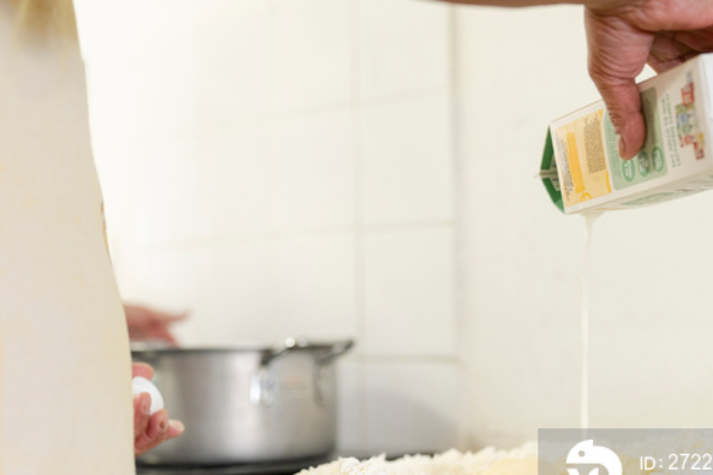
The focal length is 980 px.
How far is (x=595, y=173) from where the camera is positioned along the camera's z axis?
2.46ft

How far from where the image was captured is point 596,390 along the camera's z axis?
1132 millimetres

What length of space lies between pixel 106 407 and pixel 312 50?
1.07 m

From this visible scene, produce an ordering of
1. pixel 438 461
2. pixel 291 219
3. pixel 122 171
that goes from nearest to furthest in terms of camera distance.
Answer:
pixel 438 461
pixel 291 219
pixel 122 171

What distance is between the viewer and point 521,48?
48.9 inches

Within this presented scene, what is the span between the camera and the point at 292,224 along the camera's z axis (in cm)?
152

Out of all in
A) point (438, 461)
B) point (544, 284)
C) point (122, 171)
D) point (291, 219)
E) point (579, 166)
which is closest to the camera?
point (579, 166)

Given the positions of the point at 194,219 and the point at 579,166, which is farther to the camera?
the point at 194,219

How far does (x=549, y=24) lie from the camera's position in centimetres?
121

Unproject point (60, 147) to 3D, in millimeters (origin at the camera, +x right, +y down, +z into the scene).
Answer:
(-162, -49, 529)

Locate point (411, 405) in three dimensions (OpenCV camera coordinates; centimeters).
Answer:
(8, 23, 135)

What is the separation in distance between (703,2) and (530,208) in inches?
25.3

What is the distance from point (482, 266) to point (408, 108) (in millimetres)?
258

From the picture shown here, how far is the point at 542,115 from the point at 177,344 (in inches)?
25.9

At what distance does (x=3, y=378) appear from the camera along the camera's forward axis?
19.0 inches

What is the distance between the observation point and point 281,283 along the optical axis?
5.01 feet

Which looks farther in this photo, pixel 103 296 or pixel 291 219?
pixel 291 219

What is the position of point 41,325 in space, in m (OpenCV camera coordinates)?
(-0.16, 0.05, 0.50)

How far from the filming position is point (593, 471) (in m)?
0.78

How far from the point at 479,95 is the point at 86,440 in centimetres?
90

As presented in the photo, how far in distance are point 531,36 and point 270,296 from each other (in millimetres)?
582

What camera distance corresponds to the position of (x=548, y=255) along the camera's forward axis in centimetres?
120
